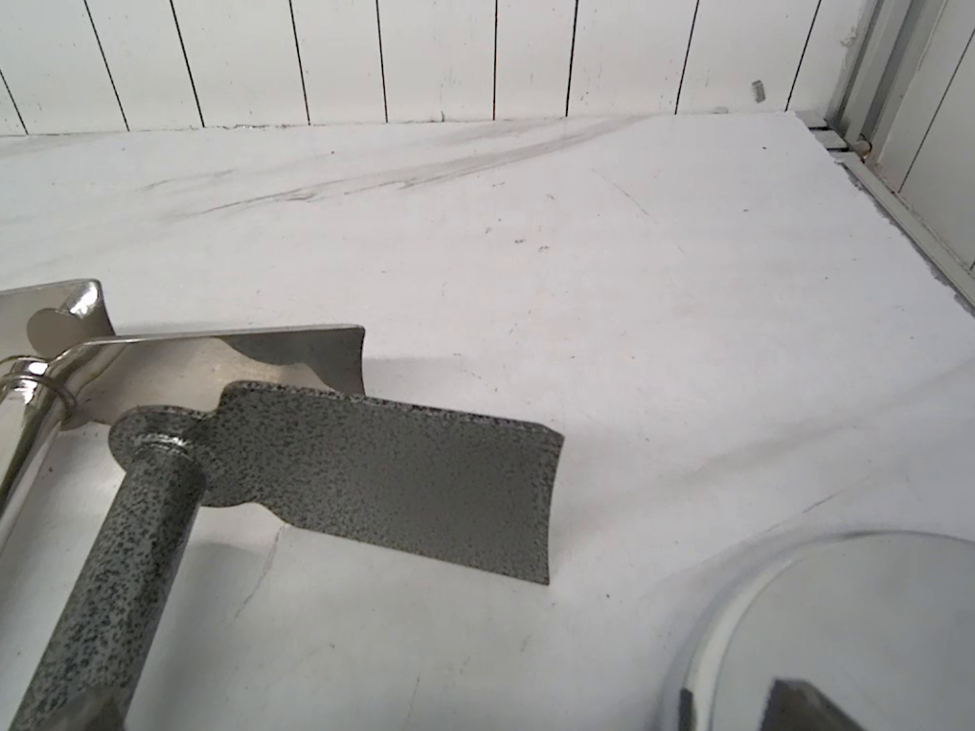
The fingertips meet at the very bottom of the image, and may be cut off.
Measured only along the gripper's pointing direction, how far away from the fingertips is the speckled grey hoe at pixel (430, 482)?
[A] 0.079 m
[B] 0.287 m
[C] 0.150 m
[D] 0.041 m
A
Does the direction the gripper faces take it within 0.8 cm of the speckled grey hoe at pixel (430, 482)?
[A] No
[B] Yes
A
